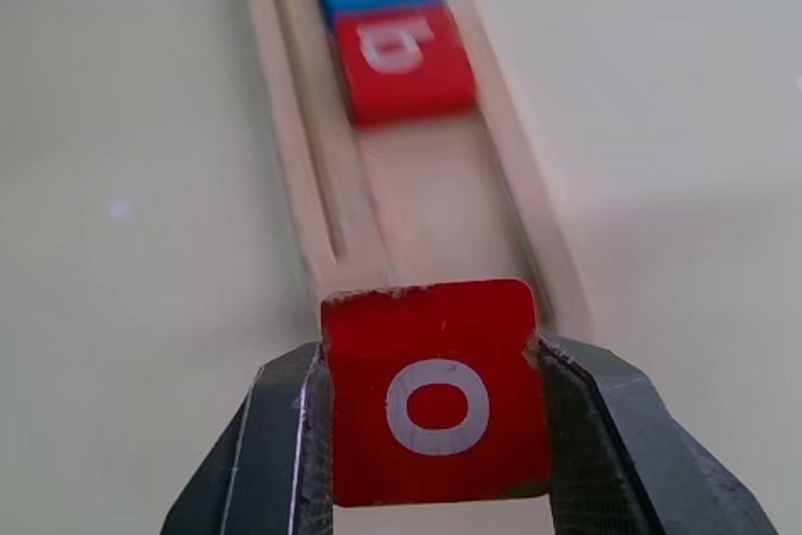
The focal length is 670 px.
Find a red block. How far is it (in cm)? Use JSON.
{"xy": [407, 71], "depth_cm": 17.0}
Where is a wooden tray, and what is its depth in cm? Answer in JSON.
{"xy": [422, 202], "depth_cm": 16.5}
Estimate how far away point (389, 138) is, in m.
0.171
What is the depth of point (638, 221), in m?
0.170
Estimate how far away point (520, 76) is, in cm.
18.7
